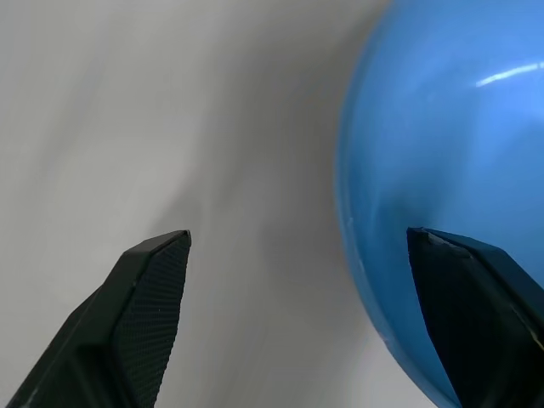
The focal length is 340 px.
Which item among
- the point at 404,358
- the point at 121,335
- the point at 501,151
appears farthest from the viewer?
the point at 501,151

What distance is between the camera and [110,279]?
2.72 inches

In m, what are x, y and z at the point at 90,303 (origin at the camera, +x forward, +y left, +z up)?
(0.064, 0.034, -0.019)

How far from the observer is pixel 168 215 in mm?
127

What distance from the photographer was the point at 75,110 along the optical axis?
133 mm

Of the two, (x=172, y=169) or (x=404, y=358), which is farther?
(x=172, y=169)

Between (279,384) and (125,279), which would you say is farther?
(279,384)

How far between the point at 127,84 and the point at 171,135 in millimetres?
29

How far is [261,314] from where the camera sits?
0.114m

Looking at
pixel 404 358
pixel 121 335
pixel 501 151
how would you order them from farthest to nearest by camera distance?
1. pixel 501 151
2. pixel 404 358
3. pixel 121 335

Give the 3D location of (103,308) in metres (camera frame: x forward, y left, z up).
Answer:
(0.063, 0.031, -0.020)

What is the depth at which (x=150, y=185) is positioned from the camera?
0.129m

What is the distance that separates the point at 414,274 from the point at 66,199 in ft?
0.408

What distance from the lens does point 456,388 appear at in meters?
0.072

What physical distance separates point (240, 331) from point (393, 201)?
6.5 cm

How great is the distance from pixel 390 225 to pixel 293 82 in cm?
7.1

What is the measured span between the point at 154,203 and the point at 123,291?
0.218 ft

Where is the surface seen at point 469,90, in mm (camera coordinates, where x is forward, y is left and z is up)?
(113, -69, 39)

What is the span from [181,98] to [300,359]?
0.108 metres

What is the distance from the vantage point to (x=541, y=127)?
0.117m

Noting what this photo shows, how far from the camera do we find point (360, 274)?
9.2cm

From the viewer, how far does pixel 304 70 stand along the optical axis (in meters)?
0.138

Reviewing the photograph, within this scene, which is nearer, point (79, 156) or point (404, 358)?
point (404, 358)
